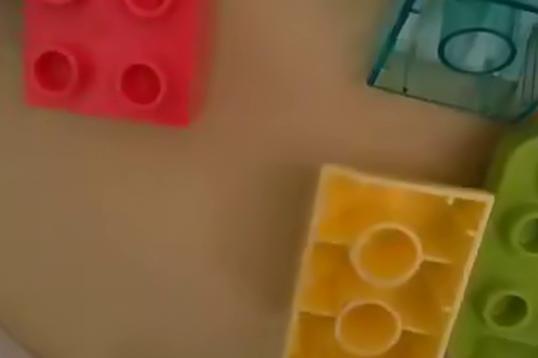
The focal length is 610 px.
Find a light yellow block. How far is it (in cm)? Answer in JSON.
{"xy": [391, 245], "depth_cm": 11.9}
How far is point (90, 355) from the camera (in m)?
0.160
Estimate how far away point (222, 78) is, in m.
0.130
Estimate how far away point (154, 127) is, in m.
0.136
